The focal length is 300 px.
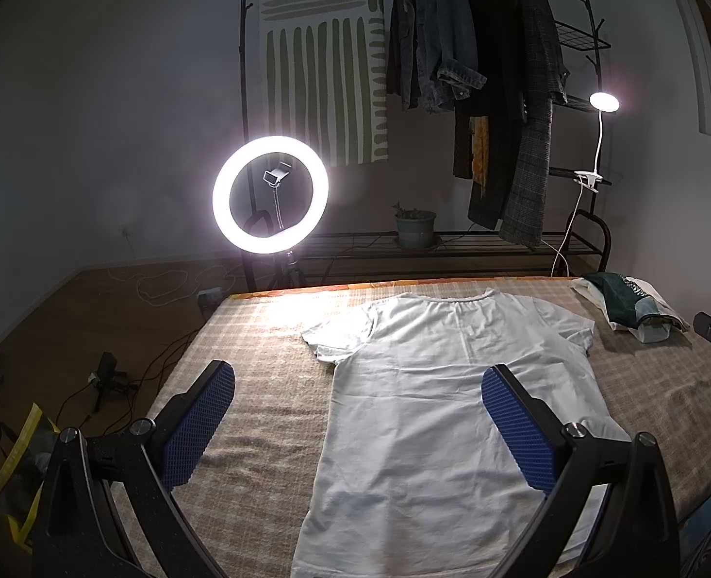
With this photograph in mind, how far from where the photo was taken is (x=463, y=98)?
689 millimetres

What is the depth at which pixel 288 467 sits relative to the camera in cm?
30.7

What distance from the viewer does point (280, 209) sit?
617 millimetres

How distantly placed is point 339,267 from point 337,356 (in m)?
0.676

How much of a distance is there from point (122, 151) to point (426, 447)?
7.289 ft

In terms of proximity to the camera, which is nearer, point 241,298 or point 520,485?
point 520,485

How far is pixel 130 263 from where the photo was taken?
175.0cm

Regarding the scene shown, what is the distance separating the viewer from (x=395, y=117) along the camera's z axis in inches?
50.73

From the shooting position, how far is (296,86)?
812mm

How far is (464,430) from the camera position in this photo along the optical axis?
0.324 meters

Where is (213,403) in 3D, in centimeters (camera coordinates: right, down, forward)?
(-5.0, 4.1, 9.2)

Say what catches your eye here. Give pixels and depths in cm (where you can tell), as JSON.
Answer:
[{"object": "glowing ring light", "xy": [271, 195]}, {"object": "white T-shirt", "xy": [432, 410], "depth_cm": 35.9}, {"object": "checked beige bedspread", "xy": [257, 362], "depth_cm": 48.3}]

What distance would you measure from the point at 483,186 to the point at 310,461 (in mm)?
939

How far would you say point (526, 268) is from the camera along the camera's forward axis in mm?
1285

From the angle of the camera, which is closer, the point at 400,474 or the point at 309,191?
the point at 400,474

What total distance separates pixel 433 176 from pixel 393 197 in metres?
0.244

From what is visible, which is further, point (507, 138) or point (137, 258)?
point (137, 258)

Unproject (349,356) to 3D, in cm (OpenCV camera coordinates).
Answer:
(-1.0, 10.7, 46.9)
